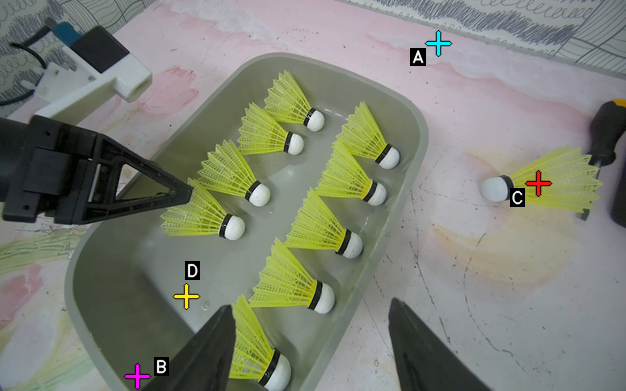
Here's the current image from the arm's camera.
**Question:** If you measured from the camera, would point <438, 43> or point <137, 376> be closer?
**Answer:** Point <137, 376>

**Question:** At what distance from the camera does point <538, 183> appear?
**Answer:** 21.9 cm

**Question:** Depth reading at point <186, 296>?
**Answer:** 24.4 cm

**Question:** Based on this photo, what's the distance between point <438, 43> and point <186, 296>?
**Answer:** 49.9 cm

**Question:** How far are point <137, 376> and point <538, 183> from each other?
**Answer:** 40.0 cm

